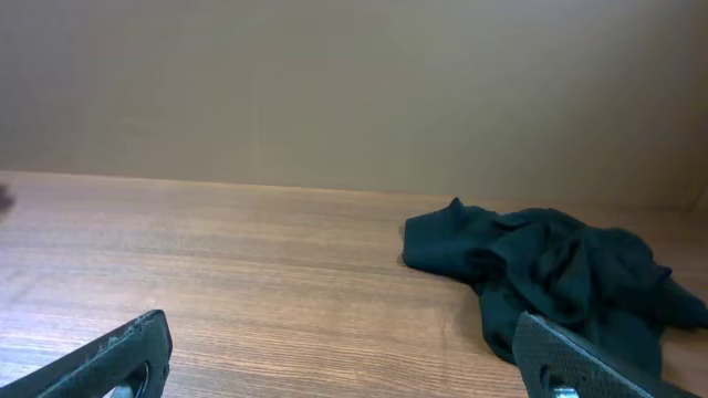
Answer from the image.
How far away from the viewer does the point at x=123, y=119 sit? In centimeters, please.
around 62.1 cm
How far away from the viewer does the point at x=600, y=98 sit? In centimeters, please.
around 52.6 cm
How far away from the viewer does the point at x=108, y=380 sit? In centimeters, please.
around 6.9 cm
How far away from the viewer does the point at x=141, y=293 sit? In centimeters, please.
around 38.1 cm
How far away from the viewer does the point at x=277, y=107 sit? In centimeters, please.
around 58.3 cm
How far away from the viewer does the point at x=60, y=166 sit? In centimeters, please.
around 67.8 cm
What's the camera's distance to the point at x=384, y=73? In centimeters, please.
around 54.1 cm
